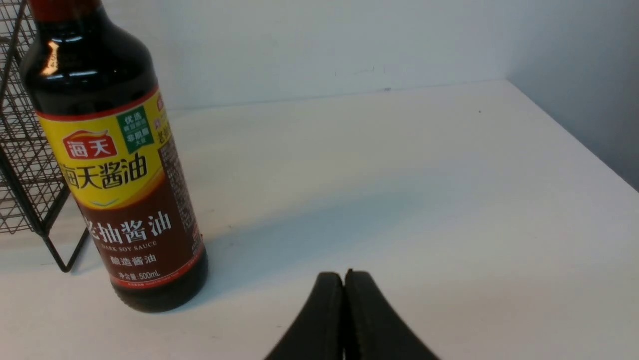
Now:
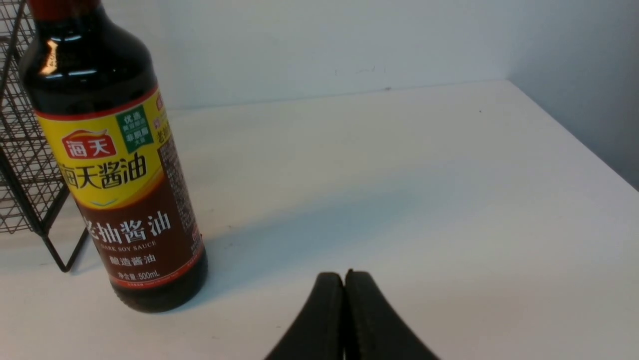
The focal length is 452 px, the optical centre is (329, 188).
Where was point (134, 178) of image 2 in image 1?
[134, 178]
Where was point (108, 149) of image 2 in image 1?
[108, 150]
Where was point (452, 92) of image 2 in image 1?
[451, 93]
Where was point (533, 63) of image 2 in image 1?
[532, 64]
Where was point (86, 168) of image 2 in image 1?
[87, 168]
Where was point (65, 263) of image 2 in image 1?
[65, 263]
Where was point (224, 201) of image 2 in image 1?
[224, 202]
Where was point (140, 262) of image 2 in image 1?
[140, 262]
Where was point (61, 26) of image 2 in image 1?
[62, 27]
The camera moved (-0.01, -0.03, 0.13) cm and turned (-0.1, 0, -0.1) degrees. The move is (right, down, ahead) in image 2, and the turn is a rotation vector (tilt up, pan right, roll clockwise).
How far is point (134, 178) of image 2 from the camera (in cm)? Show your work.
In image 1: (134, 178)
Lens distortion: small
Corrected for the turn = (134, 178) rotated by (0.1, 0, 0.1) degrees = (134, 177)
Parallax in y = 177 - 178 = -1 px, too small to triangulate
Depth ≈ 26.0 cm
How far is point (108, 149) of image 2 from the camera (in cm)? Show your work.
In image 1: (108, 150)
Lens distortion: small
Corrected for the turn = (108, 150) rotated by (0.1, 0, 0.1) degrees = (108, 149)
Parallax in x = 108 - 108 = 0 px, too small to triangulate
Depth ≈ 24.4 cm
